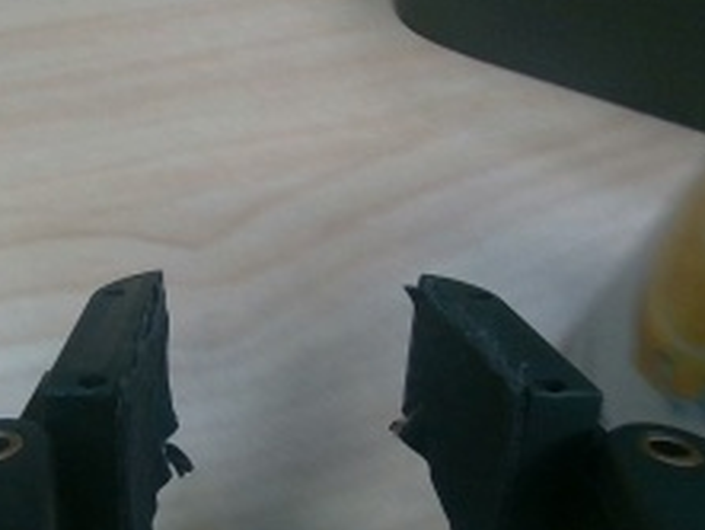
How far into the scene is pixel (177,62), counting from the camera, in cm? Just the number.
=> 18
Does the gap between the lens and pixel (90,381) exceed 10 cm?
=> no
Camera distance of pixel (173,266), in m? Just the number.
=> 0.15
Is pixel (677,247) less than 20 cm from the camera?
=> yes
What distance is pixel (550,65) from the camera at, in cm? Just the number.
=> 19
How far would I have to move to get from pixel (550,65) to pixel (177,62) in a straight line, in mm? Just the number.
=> 95
